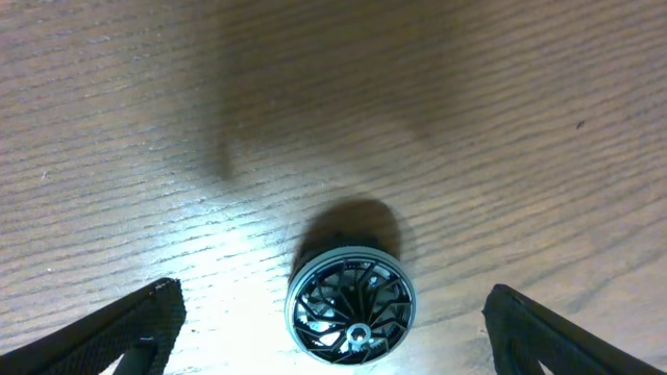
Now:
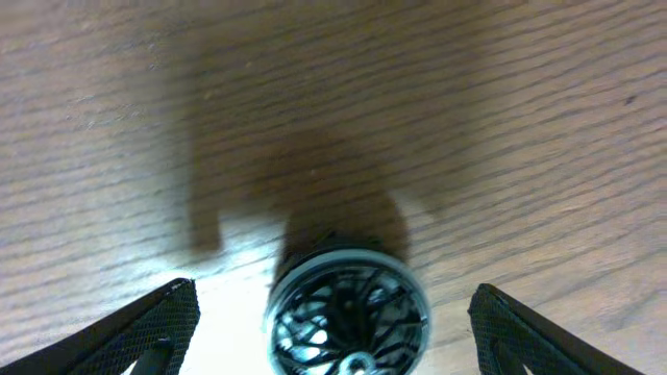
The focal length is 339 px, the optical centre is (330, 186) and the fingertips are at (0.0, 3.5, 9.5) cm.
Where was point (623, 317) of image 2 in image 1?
[580, 301]
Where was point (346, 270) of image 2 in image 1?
[350, 262]
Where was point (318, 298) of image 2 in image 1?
[329, 283]
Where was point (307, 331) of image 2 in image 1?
[321, 308]
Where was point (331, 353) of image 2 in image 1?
[339, 325]
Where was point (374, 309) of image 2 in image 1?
[372, 292]
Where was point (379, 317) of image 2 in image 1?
[376, 297]
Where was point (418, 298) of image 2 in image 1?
[407, 284]
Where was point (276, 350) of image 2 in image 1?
[295, 323]
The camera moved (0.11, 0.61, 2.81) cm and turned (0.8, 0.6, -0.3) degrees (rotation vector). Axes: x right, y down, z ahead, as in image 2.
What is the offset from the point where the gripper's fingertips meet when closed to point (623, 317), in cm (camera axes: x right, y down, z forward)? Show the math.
Match in image 1: (580, 301)
Lens distortion: small
Without the rotation = (580, 301) rotated by (-0.8, -0.6, 0.3) degrees = (575, 307)
Disparity in x = 575 − 623 = -48 px
Pixels from centre = 575 − 330 = 245 px
Depth = (focal length × move right − pixels from centre × move ahead) / disparity = (339 × 0.11 − 245 × 2.81) / (-48) = (37.29 − 688.45) / (-48) = -651.16 / (-48) = 13.6 cm
Right of the camera ≈ 11.9 cm
Down from the camera ≈ 5.3 cm
Offset = (right, down, depth) − fingertips = (11.9, 5.3, 13.6) − (0.0, 3.5, 9.5) = (11.9, 1.8, 4.1) cm
Would the fingertips close on that exact spot? no
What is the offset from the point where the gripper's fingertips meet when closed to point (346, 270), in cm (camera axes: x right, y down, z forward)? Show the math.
Match in image 1: (350, 262)
Lens distortion: small
Without the rotation = (350, 262) rotated by (-0.8, -0.6, 0.3) degrees = (346, 267)
Disparity in y = 267 − 270 = -3 px, too small to triangulate
Depth ≈ 10.2 cm
Right of the camera = (x − centre x) × depth / focal length = (346 − 330) × 10.2 / 339 = 0.5 cm
Down from the camera = (y − centre y) × depth / focal length = (270 − 186) × 10.2 / 339 = 2.5 cm
Offset = (right, down, depth) − fingertips = (0.5, 2.5, 10.2) − (0.0, 3.5, 9.5) = (0.5, -1.0, 0.7) cm
Would the fingertips close on that exact spot? maybe
